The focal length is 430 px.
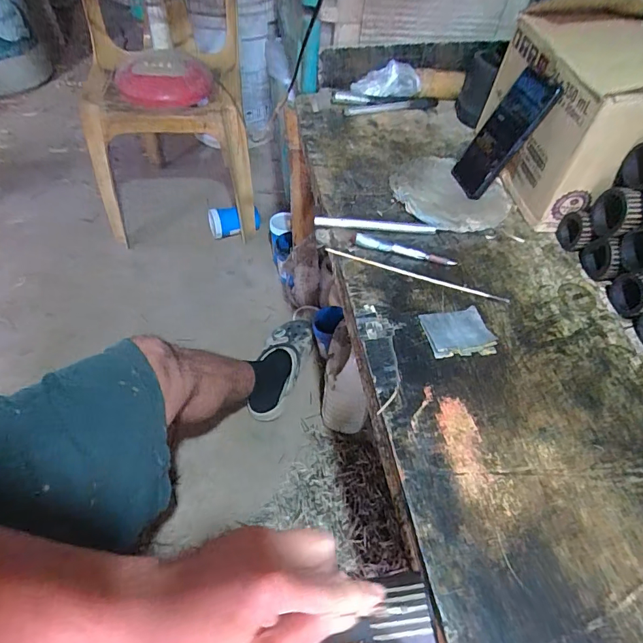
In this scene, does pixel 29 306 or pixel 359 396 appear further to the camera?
pixel 29 306

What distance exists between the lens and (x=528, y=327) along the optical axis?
479 millimetres

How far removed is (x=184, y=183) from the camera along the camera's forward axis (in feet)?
4.891

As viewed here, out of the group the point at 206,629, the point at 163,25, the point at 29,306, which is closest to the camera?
the point at 206,629

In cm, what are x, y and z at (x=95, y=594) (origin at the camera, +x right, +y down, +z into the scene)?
(-13.3, 16.1, 25.0)

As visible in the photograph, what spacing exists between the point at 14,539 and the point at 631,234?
63.9cm

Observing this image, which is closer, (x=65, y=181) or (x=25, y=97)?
(x=65, y=181)

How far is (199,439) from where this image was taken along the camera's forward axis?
3.027 feet

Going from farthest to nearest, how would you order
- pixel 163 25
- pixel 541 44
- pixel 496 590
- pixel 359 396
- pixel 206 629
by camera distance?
pixel 163 25
pixel 359 396
pixel 541 44
pixel 496 590
pixel 206 629

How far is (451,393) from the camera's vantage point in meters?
0.420

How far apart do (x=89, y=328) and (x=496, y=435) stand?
1.051 metres

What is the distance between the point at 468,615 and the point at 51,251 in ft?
4.469

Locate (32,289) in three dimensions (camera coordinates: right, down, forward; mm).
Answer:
(-784, -88, 1155)

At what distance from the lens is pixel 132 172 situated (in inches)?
64.03

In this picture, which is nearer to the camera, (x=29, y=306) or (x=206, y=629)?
(x=206, y=629)

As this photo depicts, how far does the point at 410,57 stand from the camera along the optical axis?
2.572ft

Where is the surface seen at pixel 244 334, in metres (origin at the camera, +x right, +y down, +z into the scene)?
(-0.198, 0.033, 1.097)

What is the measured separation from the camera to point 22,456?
406 mm

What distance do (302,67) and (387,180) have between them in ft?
1.237

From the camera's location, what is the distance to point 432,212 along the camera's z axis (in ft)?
1.928

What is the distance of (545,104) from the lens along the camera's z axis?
0.510m

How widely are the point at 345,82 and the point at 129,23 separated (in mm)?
1746

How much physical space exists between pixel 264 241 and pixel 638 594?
3.828 feet
